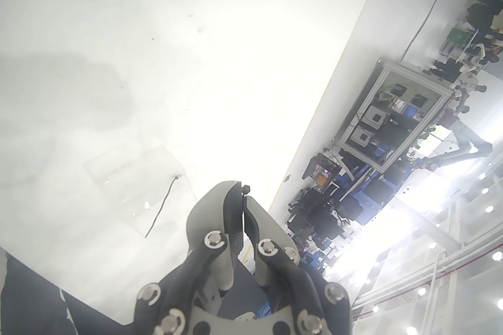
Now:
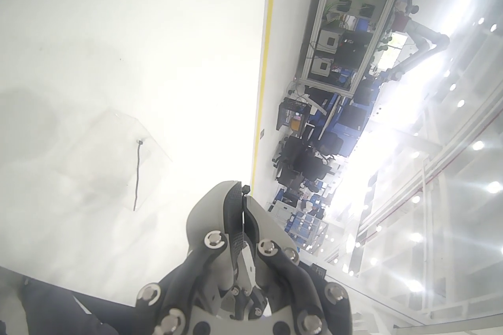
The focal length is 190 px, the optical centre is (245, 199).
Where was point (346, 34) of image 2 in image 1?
[393, 115]
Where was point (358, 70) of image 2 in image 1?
[396, 150]
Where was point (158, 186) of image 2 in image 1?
[176, 215]
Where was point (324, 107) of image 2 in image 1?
[353, 173]
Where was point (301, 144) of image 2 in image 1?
[320, 199]
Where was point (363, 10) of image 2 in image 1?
[415, 99]
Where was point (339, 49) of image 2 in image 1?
[383, 126]
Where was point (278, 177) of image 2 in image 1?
[289, 222]
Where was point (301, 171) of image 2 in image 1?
[313, 225]
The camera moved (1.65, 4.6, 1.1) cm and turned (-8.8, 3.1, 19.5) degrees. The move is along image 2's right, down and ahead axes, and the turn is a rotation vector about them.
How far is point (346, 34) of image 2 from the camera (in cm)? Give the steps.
Same point in image 1: (393, 115)
Lens distortion: too large to triangulate
Estimated depth: about 251.0 cm
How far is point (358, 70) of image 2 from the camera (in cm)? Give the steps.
Same point in image 1: (396, 150)
Lens distortion: too large to triangulate
Estimated depth: about 252.5 cm
